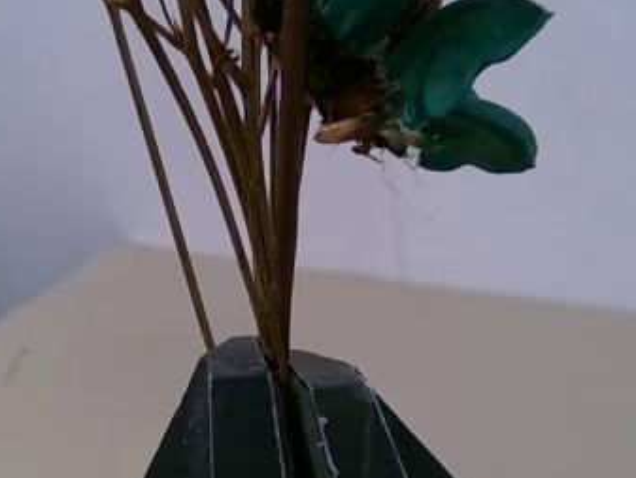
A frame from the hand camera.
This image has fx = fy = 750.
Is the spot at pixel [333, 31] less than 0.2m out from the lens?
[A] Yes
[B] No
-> [A] Yes
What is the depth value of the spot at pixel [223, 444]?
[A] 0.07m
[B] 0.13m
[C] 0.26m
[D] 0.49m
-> [A] 0.07m
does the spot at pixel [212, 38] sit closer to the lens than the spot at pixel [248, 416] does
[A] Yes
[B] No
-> [B] No
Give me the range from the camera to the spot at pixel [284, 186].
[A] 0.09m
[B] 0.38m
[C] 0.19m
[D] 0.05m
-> [A] 0.09m
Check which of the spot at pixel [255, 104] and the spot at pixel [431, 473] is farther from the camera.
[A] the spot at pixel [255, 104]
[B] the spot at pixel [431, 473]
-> [A] the spot at pixel [255, 104]
